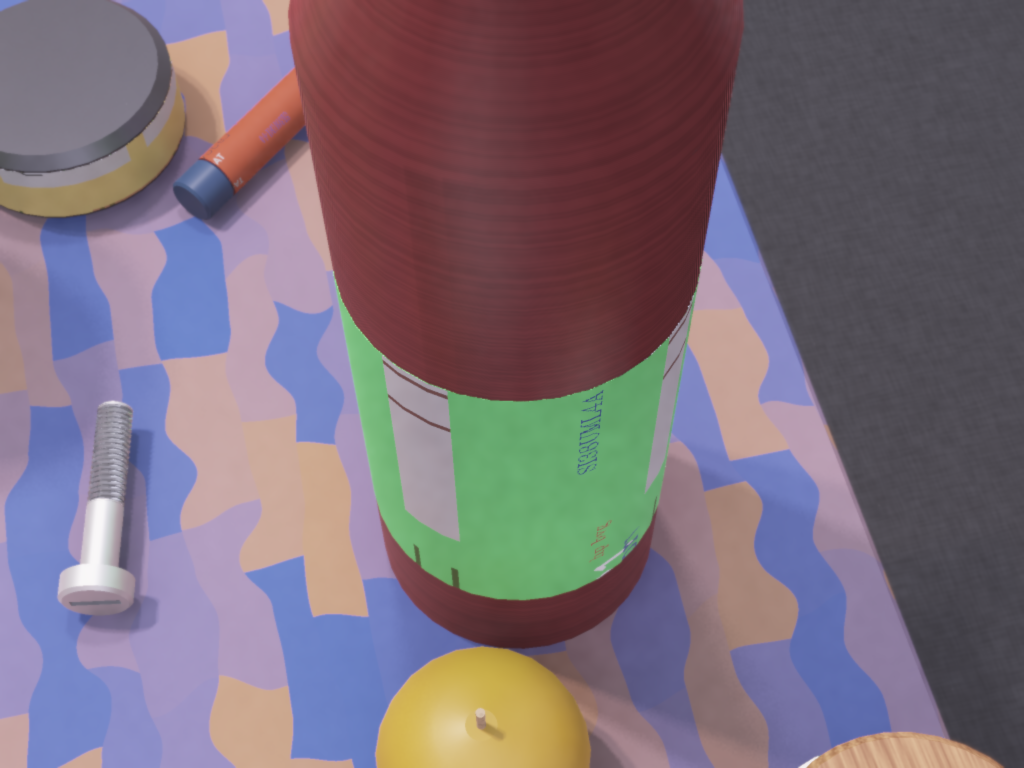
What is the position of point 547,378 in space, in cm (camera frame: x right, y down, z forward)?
(0.8, -0.1, 32.7)

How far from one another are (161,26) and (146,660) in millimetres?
268

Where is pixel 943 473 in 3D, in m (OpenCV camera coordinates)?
(0.404, 0.084, 1.405)

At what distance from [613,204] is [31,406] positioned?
11.82 inches

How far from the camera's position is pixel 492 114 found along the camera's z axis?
26.1 centimetres

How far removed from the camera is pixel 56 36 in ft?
1.812

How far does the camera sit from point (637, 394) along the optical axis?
1.155ft

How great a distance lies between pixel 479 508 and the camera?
38.4 centimetres

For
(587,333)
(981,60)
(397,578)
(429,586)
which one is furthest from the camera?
(981,60)

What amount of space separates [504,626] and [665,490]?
0.078 metres

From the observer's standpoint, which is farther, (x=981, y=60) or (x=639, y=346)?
(x=981, y=60)

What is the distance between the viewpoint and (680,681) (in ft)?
1.517

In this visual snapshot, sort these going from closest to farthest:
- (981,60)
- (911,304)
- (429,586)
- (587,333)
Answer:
(587,333) → (429,586) → (911,304) → (981,60)

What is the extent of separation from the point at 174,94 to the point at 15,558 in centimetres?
18.1

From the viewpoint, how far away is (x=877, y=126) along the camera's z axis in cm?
161.7

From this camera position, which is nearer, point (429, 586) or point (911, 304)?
point (429, 586)

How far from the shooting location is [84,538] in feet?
1.546

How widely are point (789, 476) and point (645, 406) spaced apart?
0.495 ft

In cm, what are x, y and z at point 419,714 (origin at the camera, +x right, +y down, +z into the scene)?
(-2.5, 8.9, 40.5)

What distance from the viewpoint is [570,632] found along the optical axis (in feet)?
1.524

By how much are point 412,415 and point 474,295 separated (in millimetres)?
63

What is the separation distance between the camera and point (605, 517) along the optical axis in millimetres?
401

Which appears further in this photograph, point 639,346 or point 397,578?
point 397,578
